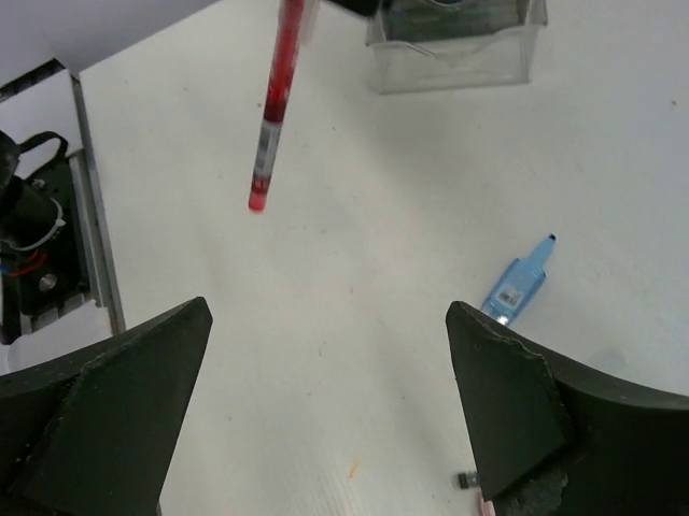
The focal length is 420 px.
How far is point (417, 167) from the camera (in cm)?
39.7
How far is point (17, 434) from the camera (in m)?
0.06
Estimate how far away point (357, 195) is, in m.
0.40
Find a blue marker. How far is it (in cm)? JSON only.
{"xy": [522, 278], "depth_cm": 31.3}
